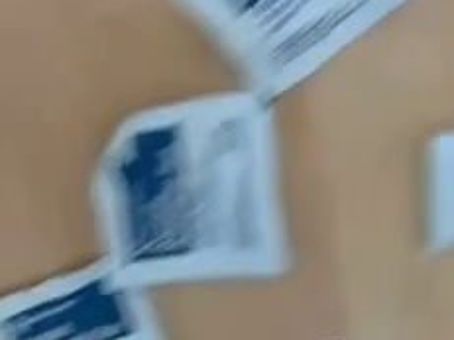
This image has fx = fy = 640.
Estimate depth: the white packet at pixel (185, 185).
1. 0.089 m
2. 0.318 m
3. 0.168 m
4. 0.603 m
3
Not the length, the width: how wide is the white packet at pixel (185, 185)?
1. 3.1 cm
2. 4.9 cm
2
